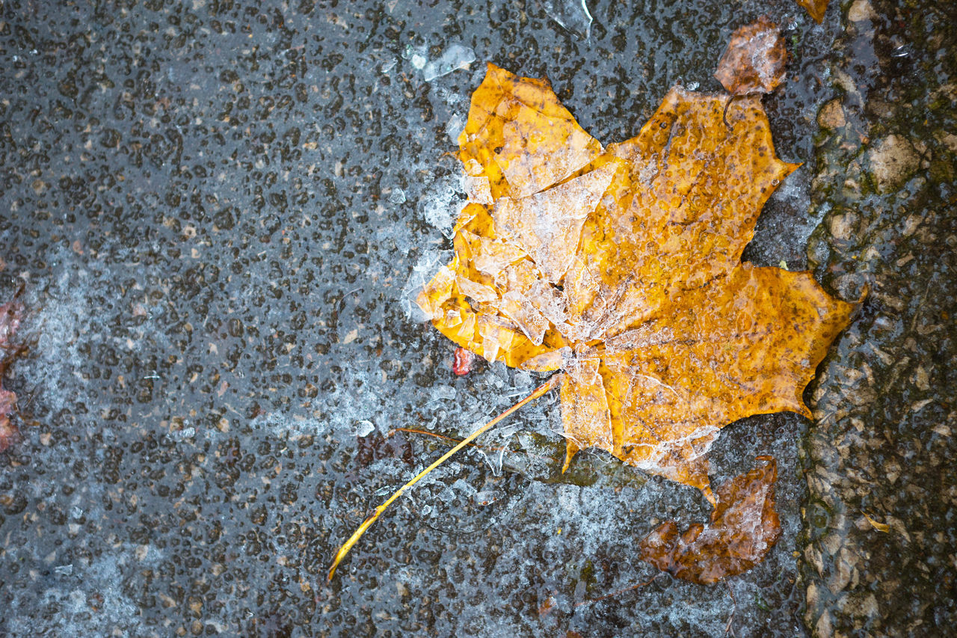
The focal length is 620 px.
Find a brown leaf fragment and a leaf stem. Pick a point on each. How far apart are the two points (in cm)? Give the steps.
Brown leaf fragment: pixel (723, 532), depth ≈ 18.8 cm
Leaf stem: pixel (431, 467), depth ≈ 18.9 cm
Difference in the image plane ≈ 9.1 cm
Depth difference = 18.9 − 18.8 = 0.1 cm
Straight-line distance = √(difference in the image plane² + depth difference²) = √(9.1² + 0.1²) = 9.1 cm
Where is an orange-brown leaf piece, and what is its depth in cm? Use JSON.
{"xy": [629, 271], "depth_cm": 17.7}
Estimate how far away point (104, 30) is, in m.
0.190
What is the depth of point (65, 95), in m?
0.191
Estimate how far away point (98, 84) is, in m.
0.190
